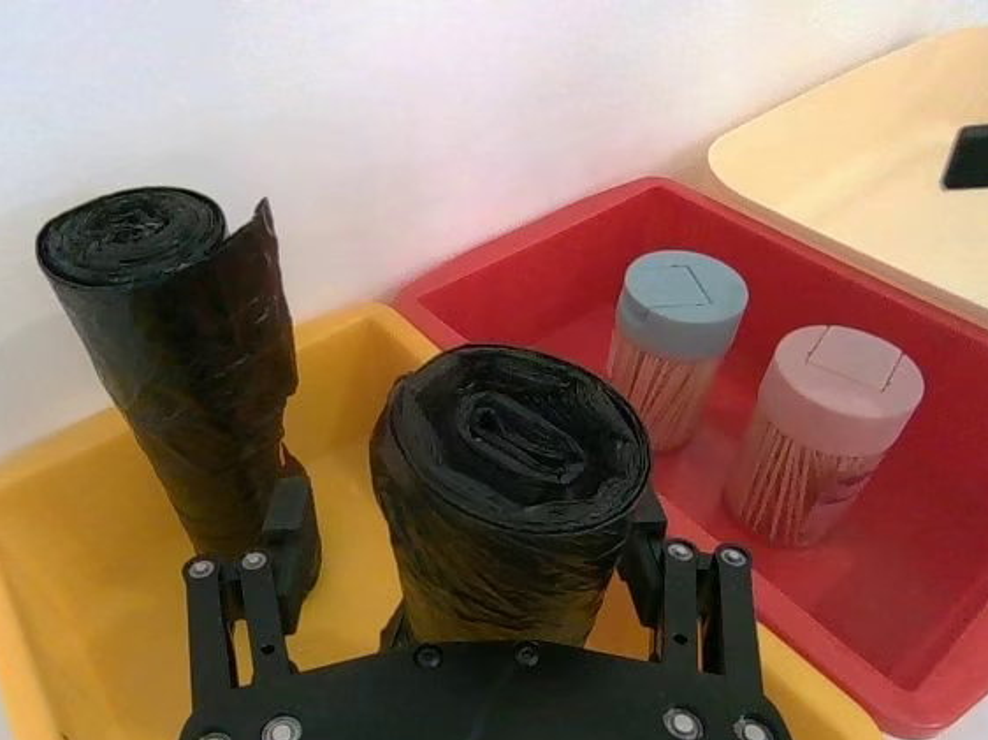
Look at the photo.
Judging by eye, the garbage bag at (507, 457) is 13 cm from the camera.
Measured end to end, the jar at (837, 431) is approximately 9 cm.
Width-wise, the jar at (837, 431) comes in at 5 cm.
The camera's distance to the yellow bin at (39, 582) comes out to 25 cm.
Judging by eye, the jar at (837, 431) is 24 cm from the camera.
